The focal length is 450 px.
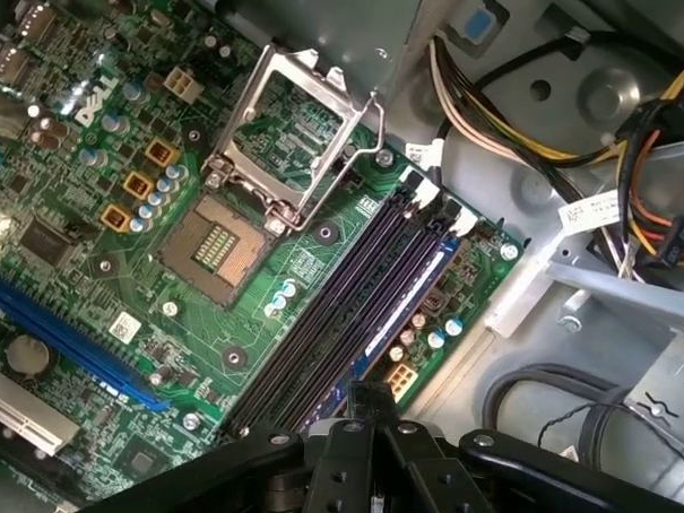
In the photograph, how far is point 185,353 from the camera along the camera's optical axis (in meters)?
0.215

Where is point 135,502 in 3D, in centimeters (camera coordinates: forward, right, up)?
(8.0, -3.8, -4.5)

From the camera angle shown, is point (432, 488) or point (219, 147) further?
point (219, 147)

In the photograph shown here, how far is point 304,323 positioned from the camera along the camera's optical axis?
0.207m

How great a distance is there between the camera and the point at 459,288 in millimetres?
210

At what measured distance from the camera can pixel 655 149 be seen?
0.164 meters

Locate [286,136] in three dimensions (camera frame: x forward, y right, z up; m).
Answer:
(0.204, -0.025, 0.055)

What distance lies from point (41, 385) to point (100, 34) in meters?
0.170

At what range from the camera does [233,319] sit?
0.213 m

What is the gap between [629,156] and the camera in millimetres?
157

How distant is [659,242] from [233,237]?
184 millimetres

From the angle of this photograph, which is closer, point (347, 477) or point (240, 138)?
point (347, 477)

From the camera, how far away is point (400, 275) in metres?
0.204

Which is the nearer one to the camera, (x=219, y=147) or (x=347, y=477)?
(x=347, y=477)

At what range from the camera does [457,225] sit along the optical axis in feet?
0.626

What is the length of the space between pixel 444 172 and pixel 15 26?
8.02 inches

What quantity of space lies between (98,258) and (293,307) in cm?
9.6

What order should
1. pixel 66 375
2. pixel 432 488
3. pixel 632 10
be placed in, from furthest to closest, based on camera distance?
pixel 66 375 → pixel 632 10 → pixel 432 488

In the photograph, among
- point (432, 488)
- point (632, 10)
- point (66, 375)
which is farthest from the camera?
point (66, 375)

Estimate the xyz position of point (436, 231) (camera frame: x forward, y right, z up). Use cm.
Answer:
(19.3, 4.1, 1.1)

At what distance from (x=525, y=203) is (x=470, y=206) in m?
0.031

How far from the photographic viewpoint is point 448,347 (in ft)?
0.700

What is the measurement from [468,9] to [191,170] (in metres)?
0.149
